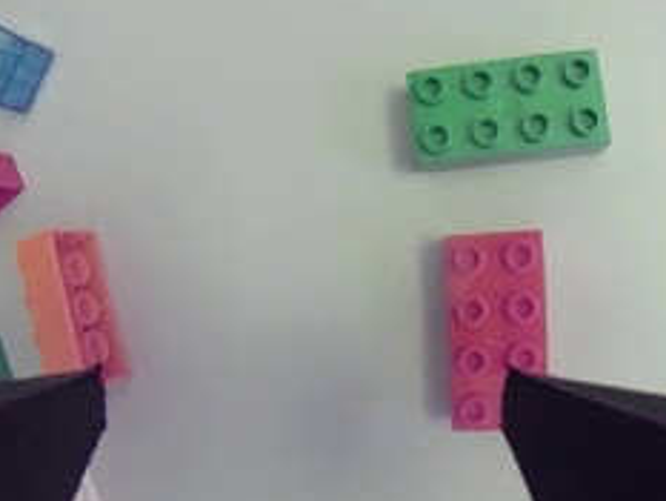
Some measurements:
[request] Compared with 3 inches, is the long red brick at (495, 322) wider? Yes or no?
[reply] no
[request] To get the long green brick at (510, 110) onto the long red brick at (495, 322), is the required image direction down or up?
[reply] down
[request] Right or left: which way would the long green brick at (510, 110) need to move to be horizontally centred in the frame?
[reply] left
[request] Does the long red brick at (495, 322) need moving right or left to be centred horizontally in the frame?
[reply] left
